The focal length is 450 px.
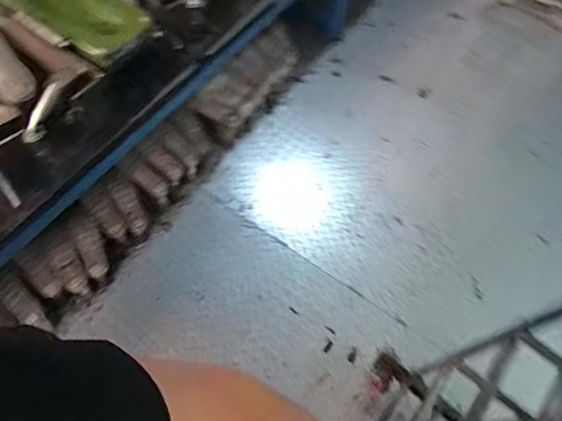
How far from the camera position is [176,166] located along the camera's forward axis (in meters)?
1.578

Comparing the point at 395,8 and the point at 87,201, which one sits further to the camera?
the point at 395,8

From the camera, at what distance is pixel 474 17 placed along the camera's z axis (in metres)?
2.480

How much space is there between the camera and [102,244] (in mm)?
1415

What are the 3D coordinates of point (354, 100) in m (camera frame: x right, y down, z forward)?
(0.338, -0.515, 2.114)

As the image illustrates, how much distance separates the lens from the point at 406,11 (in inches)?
99.69

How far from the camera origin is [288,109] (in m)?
1.972

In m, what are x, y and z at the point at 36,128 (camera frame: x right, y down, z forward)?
(-0.463, -0.156, 0.799)

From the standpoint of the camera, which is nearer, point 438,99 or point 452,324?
point 452,324

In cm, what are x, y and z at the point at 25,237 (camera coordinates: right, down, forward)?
(-58.5, 6.3, 97.0)

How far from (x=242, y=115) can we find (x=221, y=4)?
0.601m

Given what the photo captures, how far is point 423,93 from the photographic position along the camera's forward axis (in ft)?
7.081

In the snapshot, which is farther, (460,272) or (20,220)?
(460,272)

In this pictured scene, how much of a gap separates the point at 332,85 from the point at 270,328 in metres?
1.188

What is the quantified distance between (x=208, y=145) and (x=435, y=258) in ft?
3.076

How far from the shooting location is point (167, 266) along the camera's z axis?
5.120ft

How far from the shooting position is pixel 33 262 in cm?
128.9

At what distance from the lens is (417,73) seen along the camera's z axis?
224.6cm

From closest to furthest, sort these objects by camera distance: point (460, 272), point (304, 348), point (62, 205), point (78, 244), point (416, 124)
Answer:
point (62, 205)
point (78, 244)
point (304, 348)
point (460, 272)
point (416, 124)

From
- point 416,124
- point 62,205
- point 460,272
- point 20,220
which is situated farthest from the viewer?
point 416,124

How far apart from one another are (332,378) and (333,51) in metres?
1.588

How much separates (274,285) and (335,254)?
0.261 metres

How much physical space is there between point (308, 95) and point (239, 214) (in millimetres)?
710
